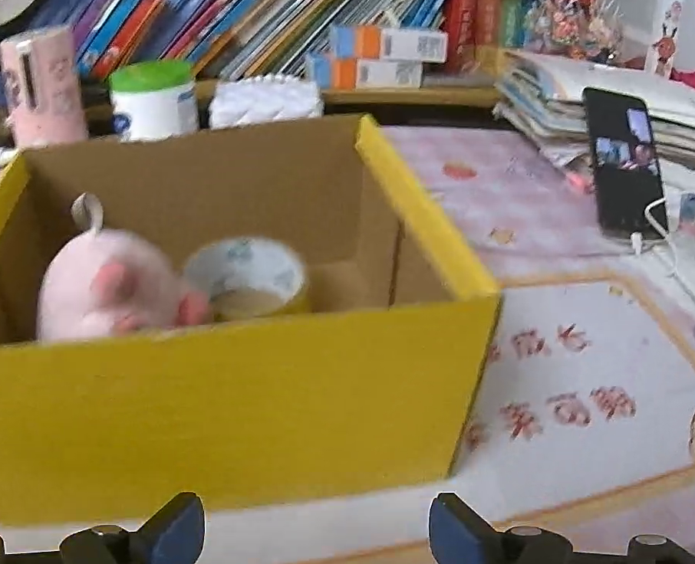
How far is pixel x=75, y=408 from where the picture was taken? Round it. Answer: 8 inches.
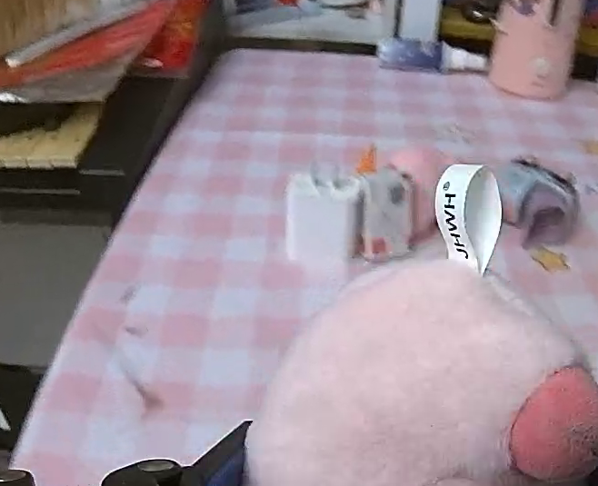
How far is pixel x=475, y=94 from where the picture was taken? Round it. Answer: 26 inches.
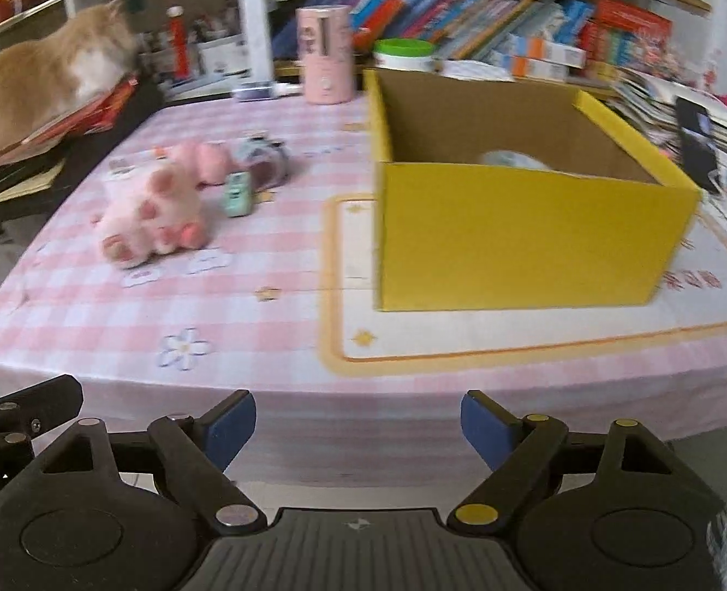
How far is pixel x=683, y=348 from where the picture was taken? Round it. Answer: 10 inches.
